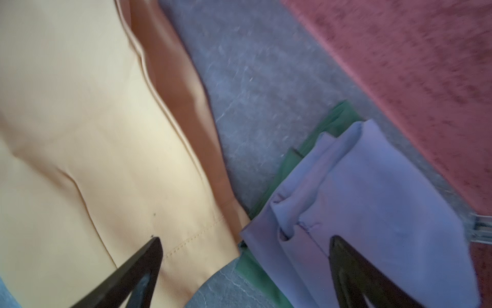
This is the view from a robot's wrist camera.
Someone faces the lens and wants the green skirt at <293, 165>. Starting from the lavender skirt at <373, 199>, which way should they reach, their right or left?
right
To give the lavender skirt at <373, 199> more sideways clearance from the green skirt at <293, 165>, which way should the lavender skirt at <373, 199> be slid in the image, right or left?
right
